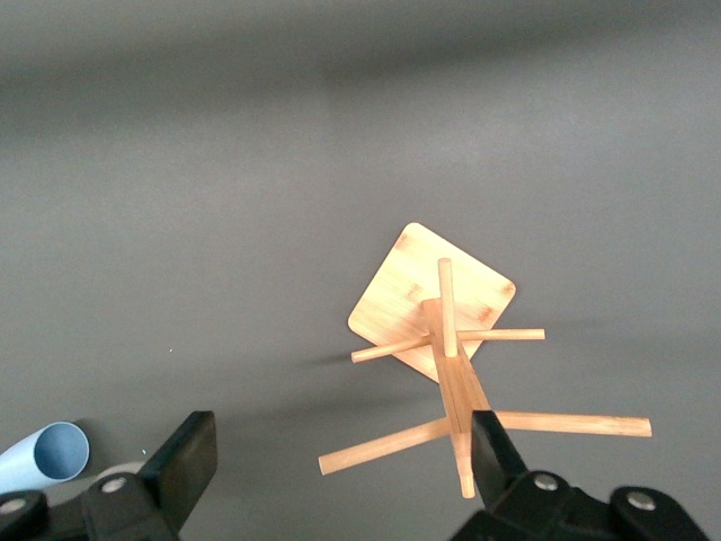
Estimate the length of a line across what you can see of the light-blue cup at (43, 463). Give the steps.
Actual size ≈ 7.1 cm
Edges: (33, 434), (50, 484)
Size in the image = sqrt((50 - 33)^2 + (484 - 434)^2) = 53 px
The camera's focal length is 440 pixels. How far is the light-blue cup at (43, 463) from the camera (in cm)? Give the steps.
Depth = focal length * actual size / size in the image = 440 * 7.1 / 53 = 58.9 cm
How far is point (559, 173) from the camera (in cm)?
53.3
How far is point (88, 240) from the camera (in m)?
0.590
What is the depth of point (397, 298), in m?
0.557
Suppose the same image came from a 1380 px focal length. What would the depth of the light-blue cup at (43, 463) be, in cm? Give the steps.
Depth = focal length * actual size / size in the image = 1380 * 7.1 / 53 = 184.9 cm
